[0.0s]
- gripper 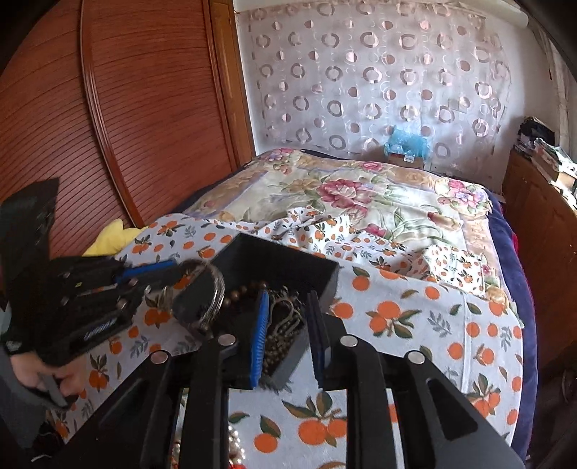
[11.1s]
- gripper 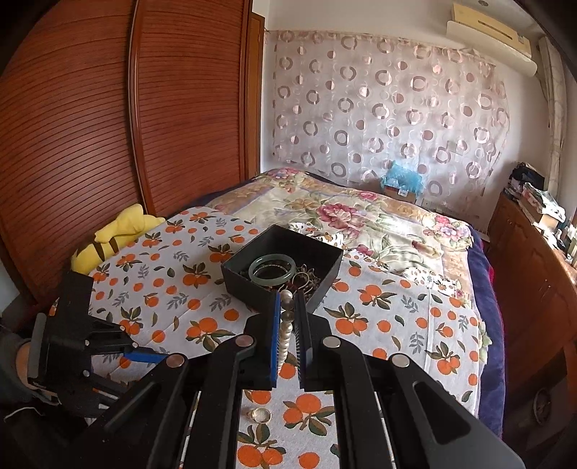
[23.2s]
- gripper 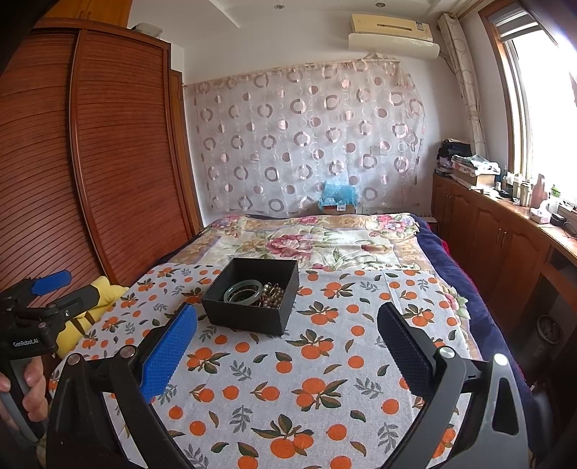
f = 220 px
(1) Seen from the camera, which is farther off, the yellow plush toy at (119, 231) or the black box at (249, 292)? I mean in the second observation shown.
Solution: the yellow plush toy
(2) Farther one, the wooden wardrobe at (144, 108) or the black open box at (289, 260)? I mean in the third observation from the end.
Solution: the wooden wardrobe
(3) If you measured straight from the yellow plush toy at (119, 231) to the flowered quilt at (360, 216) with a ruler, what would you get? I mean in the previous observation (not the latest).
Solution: 109.5 cm
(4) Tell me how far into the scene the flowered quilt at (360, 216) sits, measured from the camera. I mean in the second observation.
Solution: 113.0 cm
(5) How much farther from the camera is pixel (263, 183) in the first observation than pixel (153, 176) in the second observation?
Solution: 23.8 cm
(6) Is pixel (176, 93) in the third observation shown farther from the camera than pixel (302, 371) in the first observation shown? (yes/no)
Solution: yes
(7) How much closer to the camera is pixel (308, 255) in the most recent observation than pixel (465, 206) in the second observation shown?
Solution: 40.7 cm
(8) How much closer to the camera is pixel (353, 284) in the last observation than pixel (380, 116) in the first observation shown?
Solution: 110.2 cm
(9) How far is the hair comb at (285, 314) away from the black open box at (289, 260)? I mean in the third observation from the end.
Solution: 5.9 cm
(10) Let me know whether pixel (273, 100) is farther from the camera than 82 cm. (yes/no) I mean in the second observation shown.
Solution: yes
